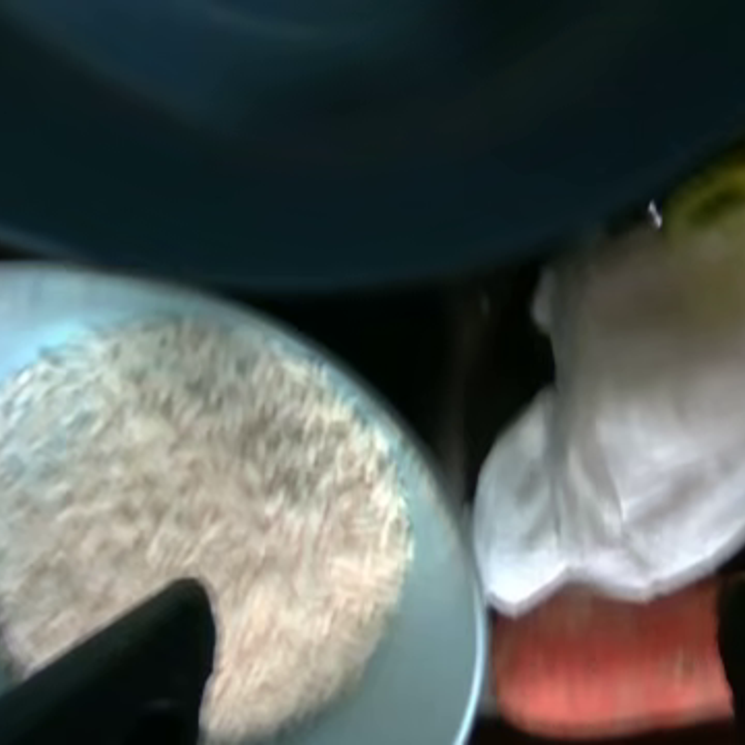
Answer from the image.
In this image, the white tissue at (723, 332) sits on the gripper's right.
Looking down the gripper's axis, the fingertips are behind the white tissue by 44 mm.
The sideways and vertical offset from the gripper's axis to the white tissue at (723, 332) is 48 mm to the right and 25 mm up.
